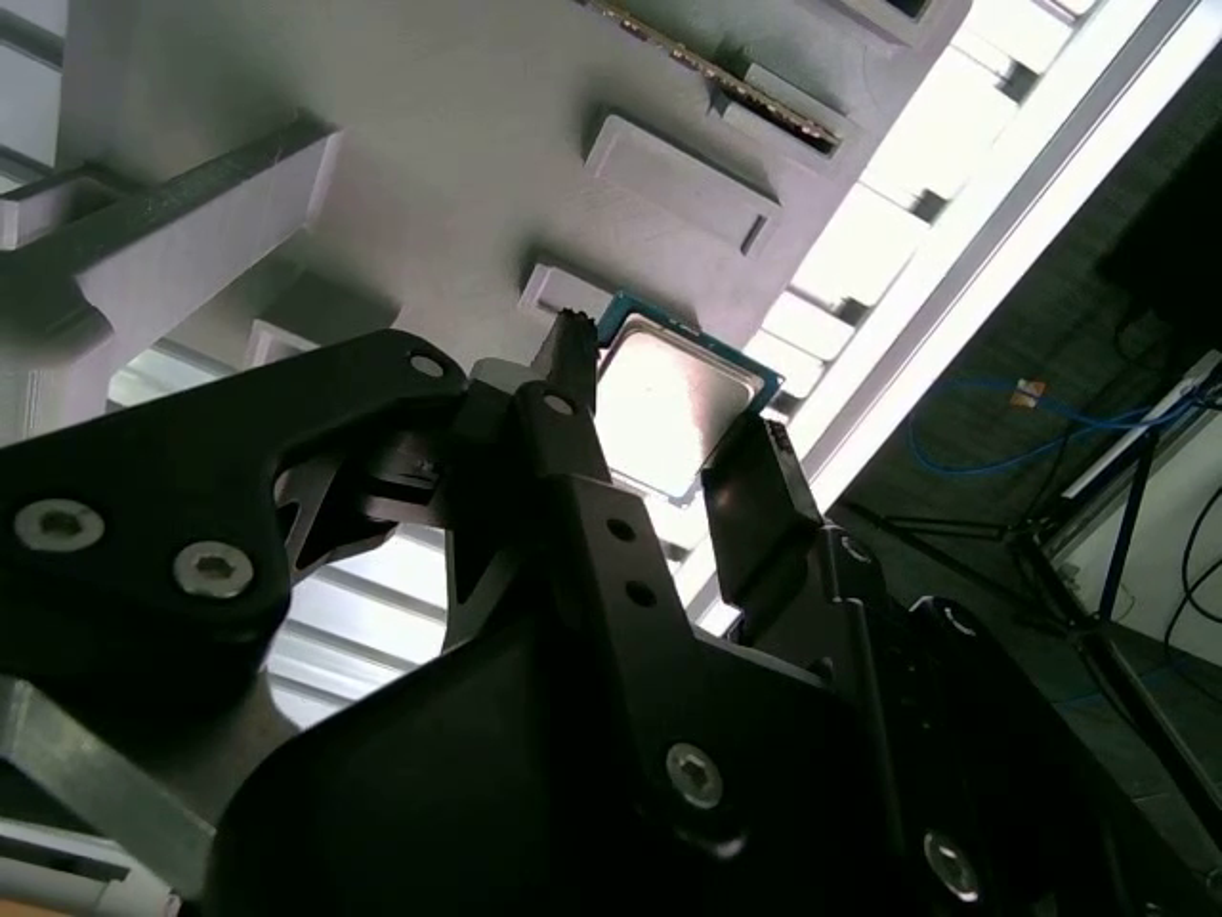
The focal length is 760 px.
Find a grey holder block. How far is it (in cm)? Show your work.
Position in the image: (631, 157)
Edges: (596, 139), (769, 232)
Size in pixels = √((769 − 596)² + (232 − 139)²) = 196 px
Physical size ≈ 5.8 cm
Distance from the camera = focal length × physical size ÷ size in pixels = 760 × 5.8 ÷ 196 = 22.5 cm
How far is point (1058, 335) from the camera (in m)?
1.157
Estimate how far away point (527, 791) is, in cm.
6.3
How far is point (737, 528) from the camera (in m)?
0.144
